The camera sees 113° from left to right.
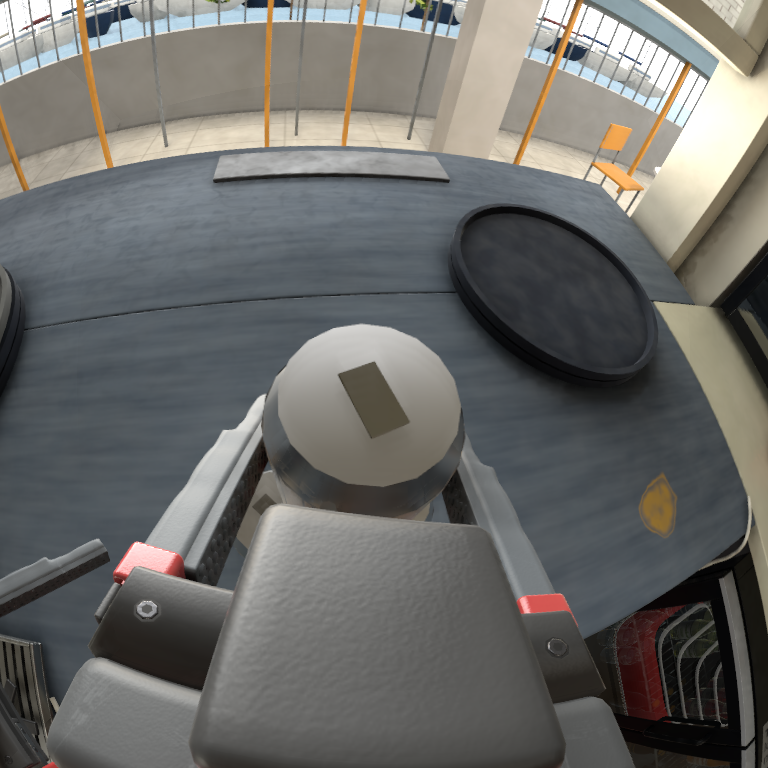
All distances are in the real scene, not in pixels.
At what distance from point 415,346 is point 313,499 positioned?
57 mm

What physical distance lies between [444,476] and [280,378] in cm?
5.9

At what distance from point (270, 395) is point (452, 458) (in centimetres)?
6.0

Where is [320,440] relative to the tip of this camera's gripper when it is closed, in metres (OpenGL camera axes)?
(-0.006, 0.003, 0.065)

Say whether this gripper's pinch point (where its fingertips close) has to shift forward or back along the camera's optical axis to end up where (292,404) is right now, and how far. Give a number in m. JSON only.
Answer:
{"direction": "back", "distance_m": 0.060}

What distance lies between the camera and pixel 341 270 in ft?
1.64

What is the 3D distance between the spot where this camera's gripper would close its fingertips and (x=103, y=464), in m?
0.32

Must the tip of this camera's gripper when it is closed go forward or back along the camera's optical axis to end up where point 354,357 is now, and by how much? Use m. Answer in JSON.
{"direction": "back", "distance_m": 0.049}

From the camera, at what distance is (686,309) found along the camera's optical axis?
0.63m

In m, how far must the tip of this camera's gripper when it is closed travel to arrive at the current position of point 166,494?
0.26

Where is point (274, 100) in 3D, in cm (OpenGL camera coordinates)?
(-104.5, 270.4, -294.1)

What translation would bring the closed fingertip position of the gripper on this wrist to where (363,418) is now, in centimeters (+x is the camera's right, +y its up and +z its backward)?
(0.5, 0.8, 6.0)

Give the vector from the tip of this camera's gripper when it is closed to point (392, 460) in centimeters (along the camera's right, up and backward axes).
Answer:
(1.3, -0.3, 6.5)

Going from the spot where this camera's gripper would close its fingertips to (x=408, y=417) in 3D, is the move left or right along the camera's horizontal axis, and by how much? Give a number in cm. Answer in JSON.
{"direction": "right", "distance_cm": 1.8}

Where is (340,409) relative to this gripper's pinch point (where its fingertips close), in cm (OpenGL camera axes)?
(-0.1, 1.1, 5.9)

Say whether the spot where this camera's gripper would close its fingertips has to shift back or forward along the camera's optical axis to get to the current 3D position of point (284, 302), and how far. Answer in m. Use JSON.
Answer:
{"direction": "forward", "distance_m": 0.289}

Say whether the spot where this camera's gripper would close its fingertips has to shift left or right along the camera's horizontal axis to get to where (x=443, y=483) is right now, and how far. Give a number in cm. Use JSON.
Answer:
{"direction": "right", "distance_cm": 2.9}

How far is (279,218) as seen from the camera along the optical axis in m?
0.54

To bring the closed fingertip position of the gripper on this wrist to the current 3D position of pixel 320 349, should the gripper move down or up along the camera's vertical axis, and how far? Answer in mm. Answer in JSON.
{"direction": "up", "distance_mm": 28}

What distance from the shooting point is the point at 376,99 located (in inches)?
123.69
